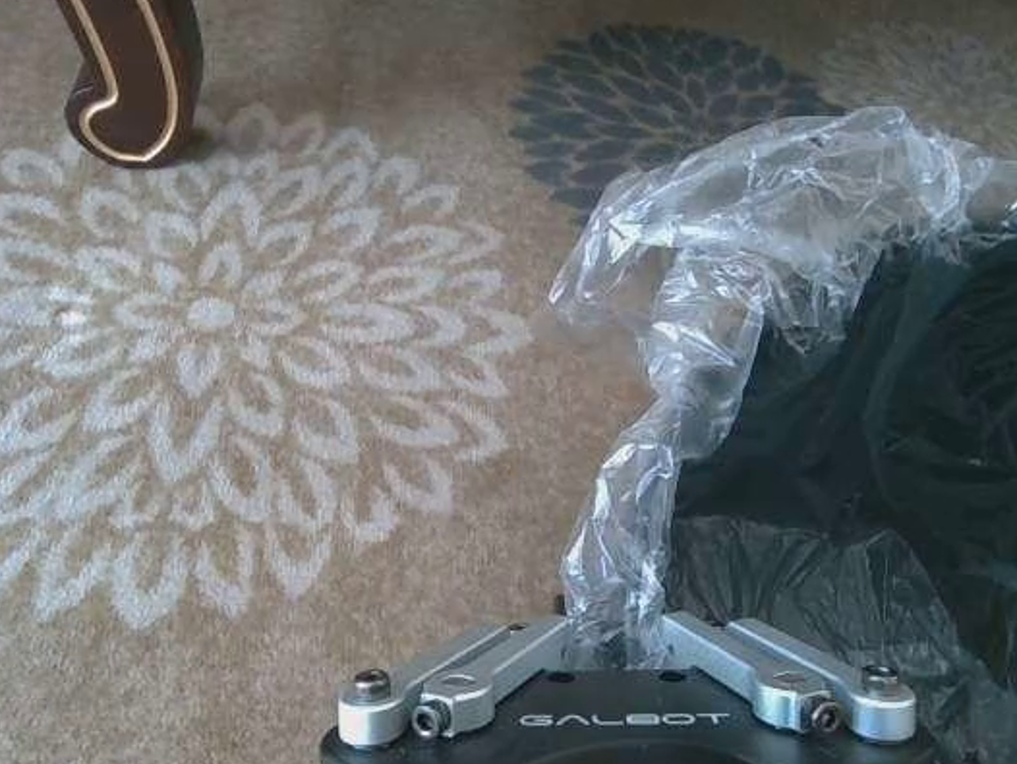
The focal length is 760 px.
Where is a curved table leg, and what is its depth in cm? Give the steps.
Position in the image: (128, 12)
Opposite edges: (85, 63), (199, 40)
Apparent size = sqrt((199 - 85)^2 + (63 - 40)^2) = 116 px
Real size ≈ 7.6 cm
Depth = focal length * real size / apparent size = 760 * 7.6 / 116 = 49.8 cm
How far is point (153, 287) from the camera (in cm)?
53.6
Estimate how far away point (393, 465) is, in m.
0.501
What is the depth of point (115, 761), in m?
0.389
